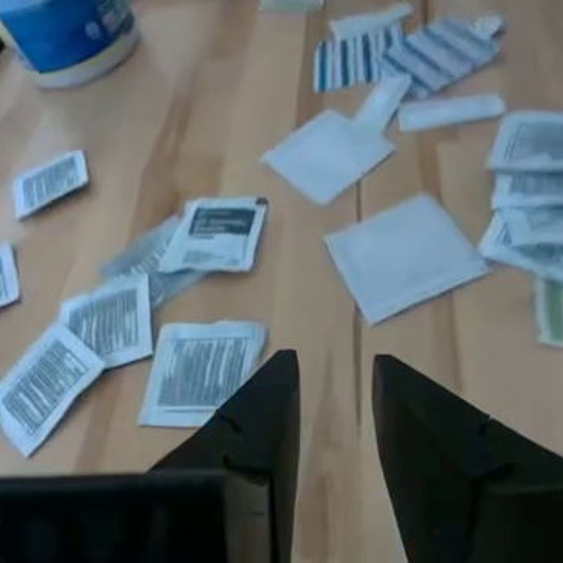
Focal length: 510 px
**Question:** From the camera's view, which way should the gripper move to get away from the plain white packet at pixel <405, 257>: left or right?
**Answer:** left

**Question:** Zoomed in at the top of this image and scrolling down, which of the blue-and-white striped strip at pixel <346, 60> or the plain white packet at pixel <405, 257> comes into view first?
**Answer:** the blue-and-white striped strip

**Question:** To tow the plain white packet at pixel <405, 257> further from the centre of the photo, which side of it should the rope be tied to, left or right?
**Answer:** right

